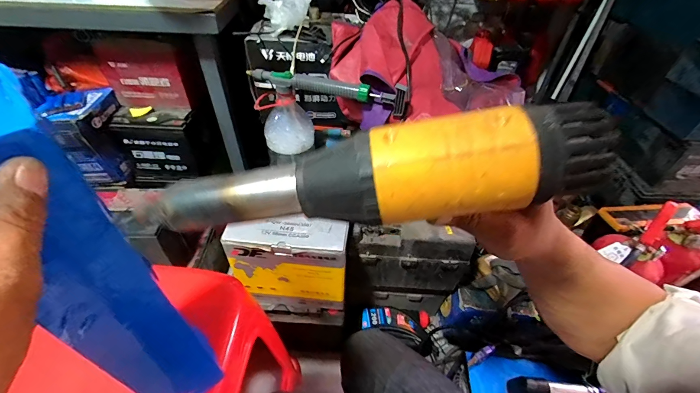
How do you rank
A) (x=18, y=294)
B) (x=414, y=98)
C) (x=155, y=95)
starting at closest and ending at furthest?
(x=18, y=294)
(x=414, y=98)
(x=155, y=95)

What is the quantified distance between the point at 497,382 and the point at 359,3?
89.4 cm

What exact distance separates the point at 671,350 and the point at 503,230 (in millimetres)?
211

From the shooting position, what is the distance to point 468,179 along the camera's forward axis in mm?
164

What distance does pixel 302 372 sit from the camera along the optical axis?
0.862 meters

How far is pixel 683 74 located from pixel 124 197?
1418 millimetres

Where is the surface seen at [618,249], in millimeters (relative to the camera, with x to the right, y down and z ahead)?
(572, 112, 691)

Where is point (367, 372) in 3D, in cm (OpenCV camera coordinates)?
(3.5, 35.1, 64.7)

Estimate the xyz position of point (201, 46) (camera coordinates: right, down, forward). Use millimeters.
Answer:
(-331, -333, 721)

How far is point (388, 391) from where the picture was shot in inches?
23.34

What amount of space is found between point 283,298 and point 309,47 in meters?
0.578

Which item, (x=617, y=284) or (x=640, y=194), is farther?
(x=640, y=194)

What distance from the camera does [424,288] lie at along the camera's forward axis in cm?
85.0

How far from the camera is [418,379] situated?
0.594m

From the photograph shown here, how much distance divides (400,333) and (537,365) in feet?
1.089

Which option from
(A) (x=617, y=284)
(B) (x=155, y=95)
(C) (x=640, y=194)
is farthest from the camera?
(C) (x=640, y=194)

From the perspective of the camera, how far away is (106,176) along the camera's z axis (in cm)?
82.8

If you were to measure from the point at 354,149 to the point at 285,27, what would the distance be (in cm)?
60.6

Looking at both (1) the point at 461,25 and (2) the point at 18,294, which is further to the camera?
(1) the point at 461,25

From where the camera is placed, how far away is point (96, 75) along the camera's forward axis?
2.588 feet

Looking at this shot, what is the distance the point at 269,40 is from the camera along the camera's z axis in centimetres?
69.3

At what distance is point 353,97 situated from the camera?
0.581 m

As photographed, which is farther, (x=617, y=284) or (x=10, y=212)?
(x=617, y=284)
